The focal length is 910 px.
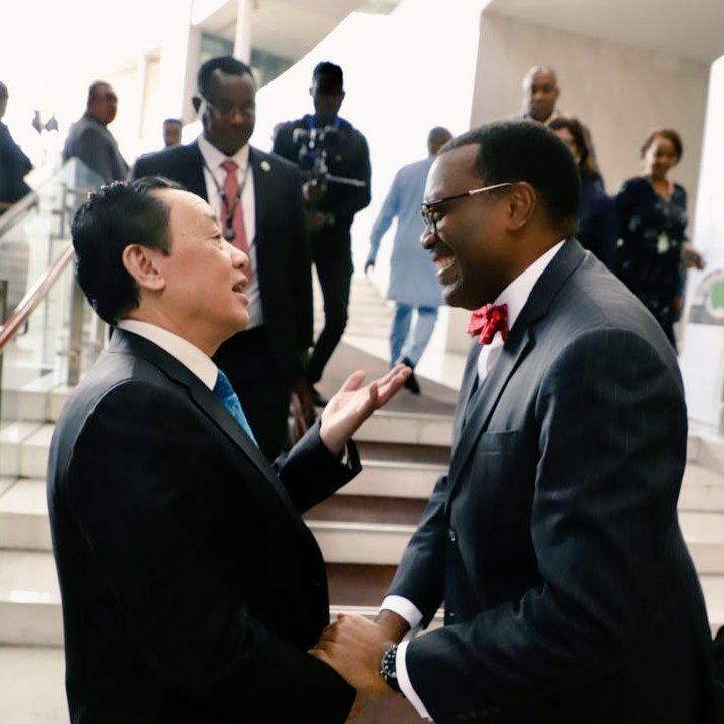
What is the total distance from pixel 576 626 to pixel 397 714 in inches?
80.6

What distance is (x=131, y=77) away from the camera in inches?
890

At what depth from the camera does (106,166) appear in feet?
19.3

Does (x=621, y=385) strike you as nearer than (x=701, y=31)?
Yes

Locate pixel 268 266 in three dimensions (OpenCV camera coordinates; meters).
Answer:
(-0.31, -0.32, 3.06)

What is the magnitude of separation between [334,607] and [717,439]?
8.73 feet

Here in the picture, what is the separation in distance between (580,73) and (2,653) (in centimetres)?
788

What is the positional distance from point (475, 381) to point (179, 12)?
16221 mm

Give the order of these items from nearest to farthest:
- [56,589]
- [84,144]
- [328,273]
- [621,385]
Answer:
[621,385]
[56,589]
[328,273]
[84,144]

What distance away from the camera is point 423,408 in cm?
532

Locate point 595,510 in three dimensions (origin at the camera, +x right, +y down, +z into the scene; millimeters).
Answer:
(294, 186, 1146)

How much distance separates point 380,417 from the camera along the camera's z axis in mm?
4895

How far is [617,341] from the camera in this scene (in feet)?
3.91

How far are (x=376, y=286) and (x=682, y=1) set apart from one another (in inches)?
232

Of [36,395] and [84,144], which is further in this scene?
[84,144]

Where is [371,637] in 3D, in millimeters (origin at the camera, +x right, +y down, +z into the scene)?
(16, 458, 1520)

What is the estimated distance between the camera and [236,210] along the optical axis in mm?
3074

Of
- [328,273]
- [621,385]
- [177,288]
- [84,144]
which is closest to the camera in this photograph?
[621,385]

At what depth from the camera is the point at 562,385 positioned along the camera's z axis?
120 centimetres

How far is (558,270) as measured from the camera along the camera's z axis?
1407 mm

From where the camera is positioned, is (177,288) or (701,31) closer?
(177,288)

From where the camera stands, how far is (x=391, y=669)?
1.39 m

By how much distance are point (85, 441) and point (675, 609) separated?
0.87 m
